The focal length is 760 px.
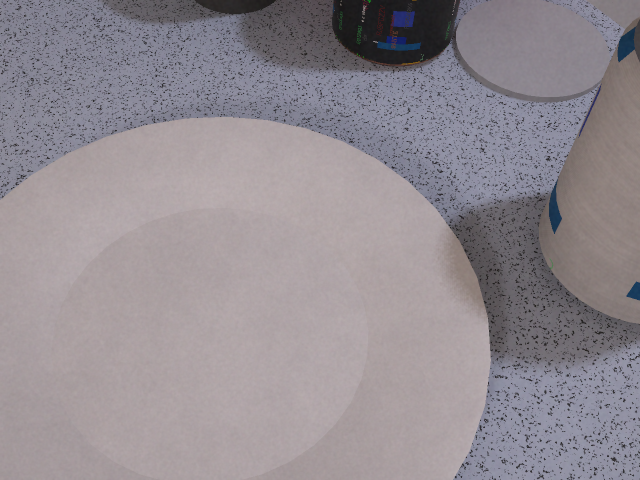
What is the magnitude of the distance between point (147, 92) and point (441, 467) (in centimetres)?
26.1

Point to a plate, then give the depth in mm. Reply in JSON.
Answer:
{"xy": [234, 313], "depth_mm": 337}

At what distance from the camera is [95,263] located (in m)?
0.35

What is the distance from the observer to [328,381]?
0.32 m

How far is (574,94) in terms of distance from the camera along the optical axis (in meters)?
0.43

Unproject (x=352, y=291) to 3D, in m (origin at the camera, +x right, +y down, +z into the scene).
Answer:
(0.015, 0.024, 0.347)

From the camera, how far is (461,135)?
41.5cm

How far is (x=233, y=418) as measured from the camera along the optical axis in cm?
30.8

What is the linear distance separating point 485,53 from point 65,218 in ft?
0.85

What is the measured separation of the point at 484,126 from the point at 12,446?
0.935 ft

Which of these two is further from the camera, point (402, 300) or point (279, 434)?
point (402, 300)

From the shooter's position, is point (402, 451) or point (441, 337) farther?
point (441, 337)

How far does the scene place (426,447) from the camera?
0.29m

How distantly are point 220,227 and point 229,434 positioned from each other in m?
0.10

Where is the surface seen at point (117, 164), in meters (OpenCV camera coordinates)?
(-0.100, -0.037, 0.374)

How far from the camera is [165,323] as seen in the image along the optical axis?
33.3 cm

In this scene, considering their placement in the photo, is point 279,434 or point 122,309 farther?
point 122,309

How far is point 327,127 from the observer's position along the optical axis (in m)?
0.41
